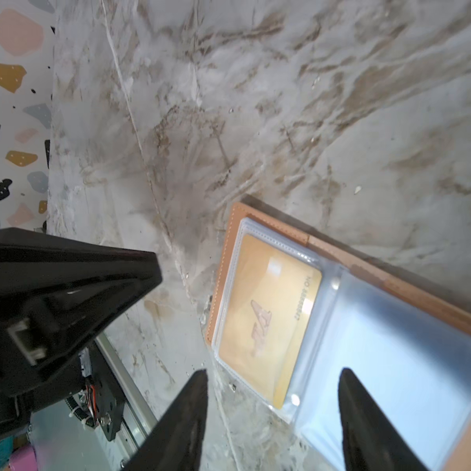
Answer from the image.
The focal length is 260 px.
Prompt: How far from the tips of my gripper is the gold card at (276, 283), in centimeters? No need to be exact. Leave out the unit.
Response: 7

